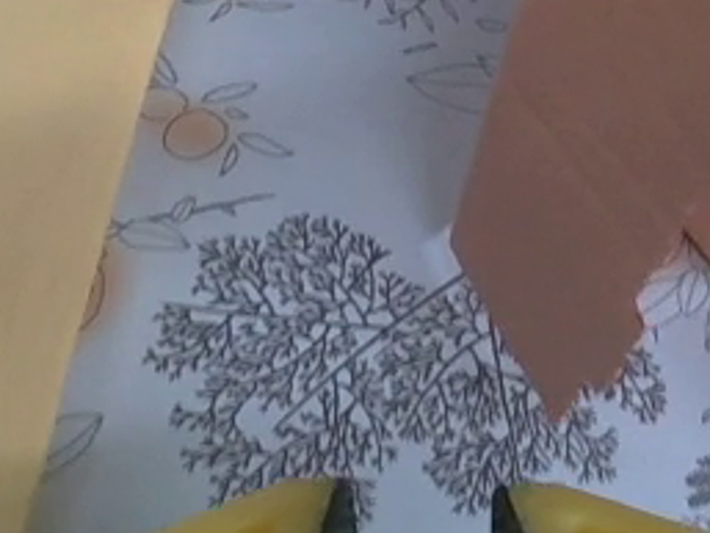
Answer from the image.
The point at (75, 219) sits 15.9 cm from the camera.
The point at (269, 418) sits 17.5 cm from the camera.
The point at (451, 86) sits 21.9 cm from the camera.
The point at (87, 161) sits 16.5 cm from the camera.
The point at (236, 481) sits 16.9 cm from the camera.
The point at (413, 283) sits 19.2 cm from the camera.
